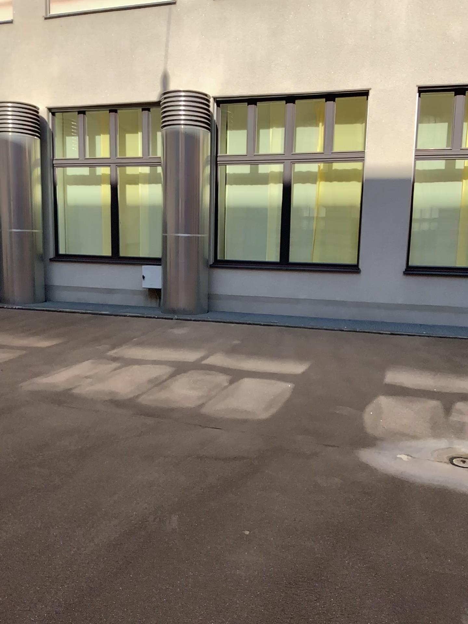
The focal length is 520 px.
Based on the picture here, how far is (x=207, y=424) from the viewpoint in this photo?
404 centimetres

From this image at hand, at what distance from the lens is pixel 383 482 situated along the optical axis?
3.21 m

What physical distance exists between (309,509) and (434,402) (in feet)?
7.21

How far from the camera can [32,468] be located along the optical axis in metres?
3.19

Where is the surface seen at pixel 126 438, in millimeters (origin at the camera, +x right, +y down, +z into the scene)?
(-765, 909, 3693)

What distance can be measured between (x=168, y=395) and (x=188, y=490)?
1739 mm

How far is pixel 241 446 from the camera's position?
12.0ft

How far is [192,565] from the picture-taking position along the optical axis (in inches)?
90.8

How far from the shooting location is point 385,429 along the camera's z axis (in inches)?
160

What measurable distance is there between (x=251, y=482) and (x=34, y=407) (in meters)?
2.09

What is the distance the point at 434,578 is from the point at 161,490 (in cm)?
147

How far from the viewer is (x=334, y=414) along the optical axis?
4332 mm

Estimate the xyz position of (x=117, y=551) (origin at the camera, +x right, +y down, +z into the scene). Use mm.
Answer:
(-539, 1100, 2387)

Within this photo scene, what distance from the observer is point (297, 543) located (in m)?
2.50

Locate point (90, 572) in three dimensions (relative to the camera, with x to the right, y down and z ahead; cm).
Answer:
(-62, 112, 223)

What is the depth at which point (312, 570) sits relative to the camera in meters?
2.30
